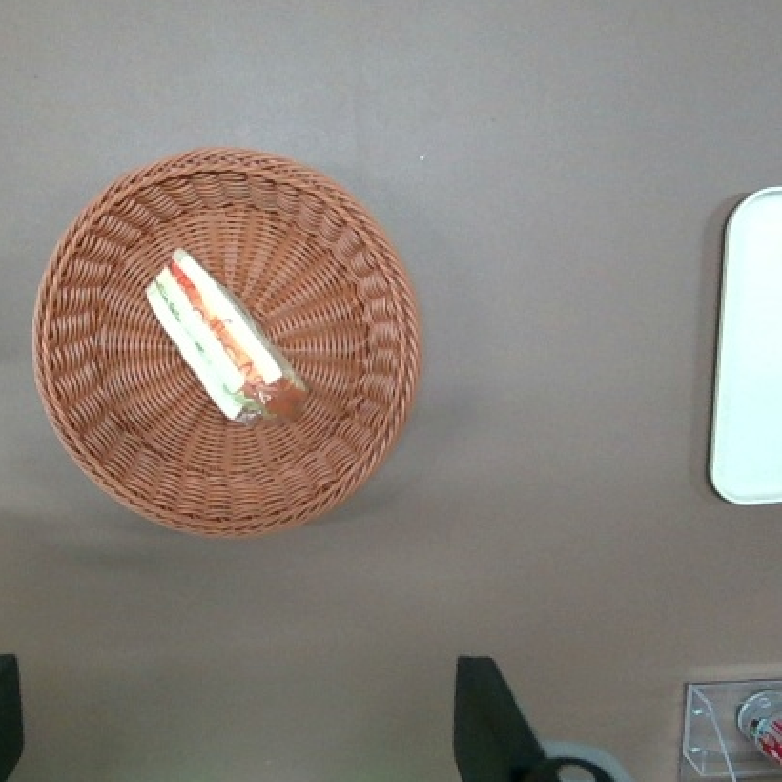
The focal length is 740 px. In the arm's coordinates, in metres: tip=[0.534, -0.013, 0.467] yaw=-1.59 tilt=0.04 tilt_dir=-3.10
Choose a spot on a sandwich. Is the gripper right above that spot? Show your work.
Sandwich: at (222, 336)
Where the gripper would land: (276, 403)
Offset right in the image: about -0.038 m
Offset up in the image: about 0.044 m
Image right, in the arm's axes = (cos(yaw), sin(yaw)) = (cos(-1.59), sin(-1.59)) = (-0.019, -1.000)
Image up, in the arm's axes = (-sin(yaw), cos(yaw)) = (1.000, -0.019)
Move = offset right * image right + offset up * image up = -0.038 * (-0.019, -1.000) + 0.044 * (1.000, -0.019) = (0.045, 0.037) m
Target = tip + move = (0.534, -0.013) + (0.045, 0.037) = (0.579, 0.024) m
Length of the move = sqrt(0.045^2 + 0.037^2) = 0.058 m
Lined up (within 0.02 m)? 0.058 >= 0.02, so no
